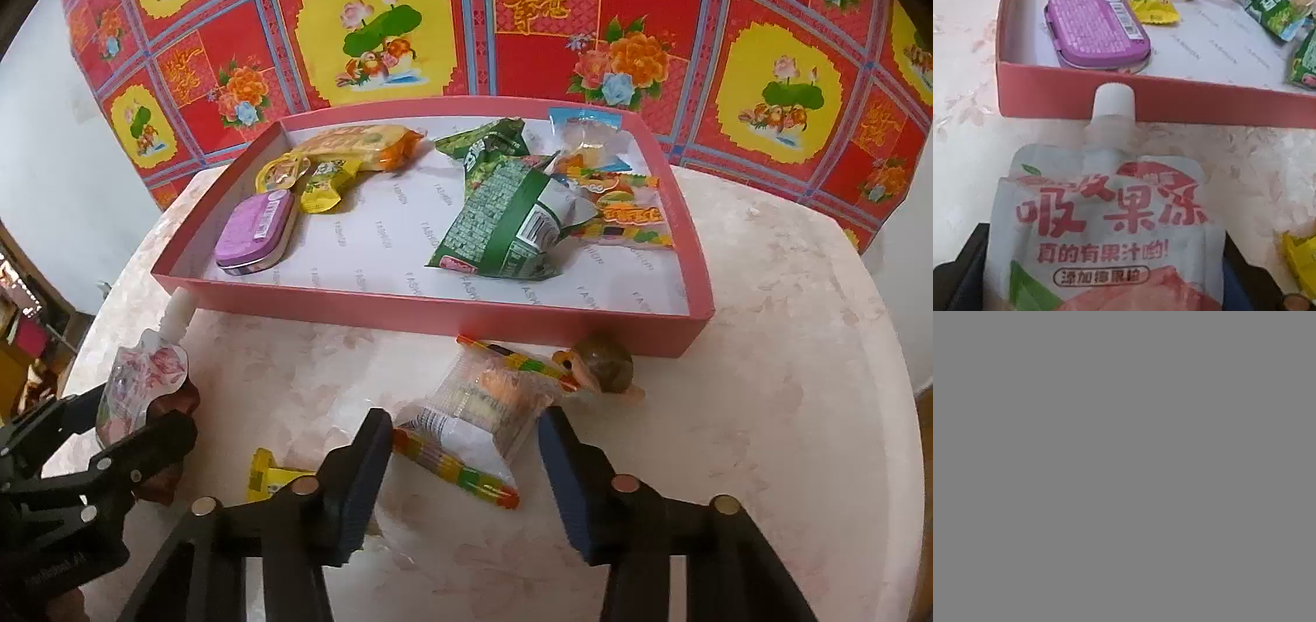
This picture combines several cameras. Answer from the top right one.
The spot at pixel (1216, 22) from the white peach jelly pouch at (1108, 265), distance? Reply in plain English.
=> About 193 millimetres, straight-line.
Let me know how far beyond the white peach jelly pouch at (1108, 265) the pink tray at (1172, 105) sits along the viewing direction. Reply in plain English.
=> About 62 millimetres.
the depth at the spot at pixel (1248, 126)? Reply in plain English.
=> It's about 183 millimetres away.
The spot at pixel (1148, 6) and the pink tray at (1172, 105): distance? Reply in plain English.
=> Somewhere around 80 millimetres.
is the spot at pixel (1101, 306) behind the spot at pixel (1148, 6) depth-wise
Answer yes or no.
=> No
